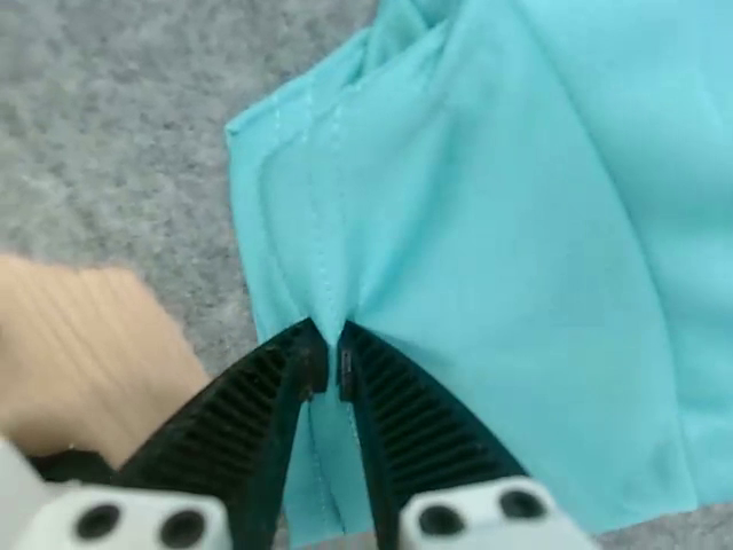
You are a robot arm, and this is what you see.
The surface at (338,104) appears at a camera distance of 10.0 cm.
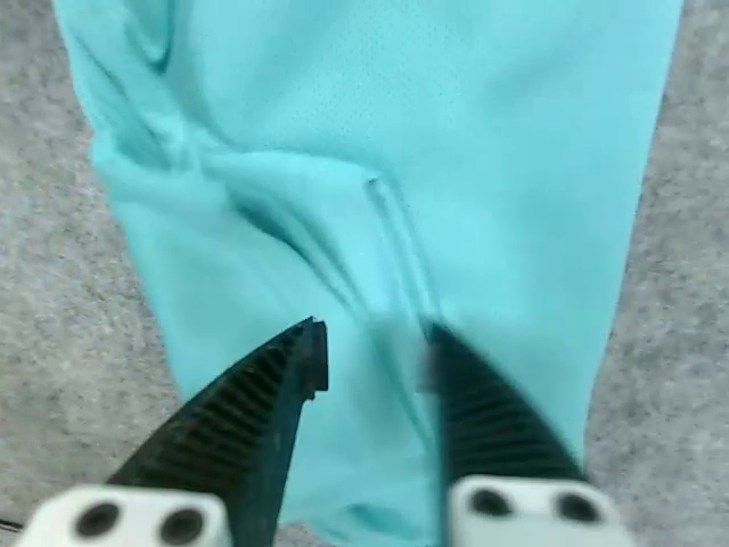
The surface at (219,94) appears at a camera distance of 13.0 cm.
